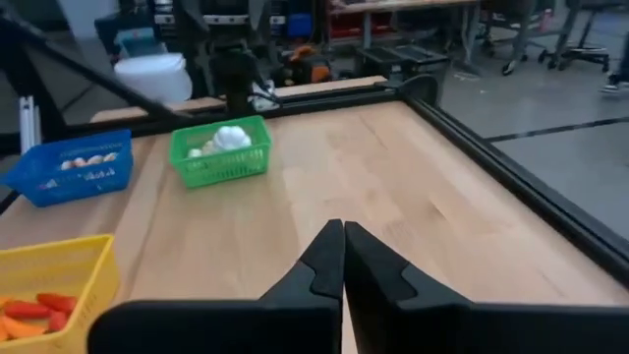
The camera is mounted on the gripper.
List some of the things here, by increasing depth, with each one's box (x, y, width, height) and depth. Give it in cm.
red pepper: [48, 311, 20, 20]; 29.8 cm
red pepper: [4, 301, 46, 19]; 31.2 cm
red pepper: [36, 293, 41, 23]; 31.6 cm
yellow plastic basket: [0, 235, 120, 119]; 34.0 cm
blue plastic basket: [0, 130, 134, 76]; 44.6 cm
green plastic basket: [169, 116, 103, 72]; 49.5 cm
white garlic bulb: [201, 141, 15, 14]; 50.2 cm
white plastic bucket: [114, 53, 78, 50]; 219.9 cm
black office chair: [539, 0, 87, 73]; 332.7 cm

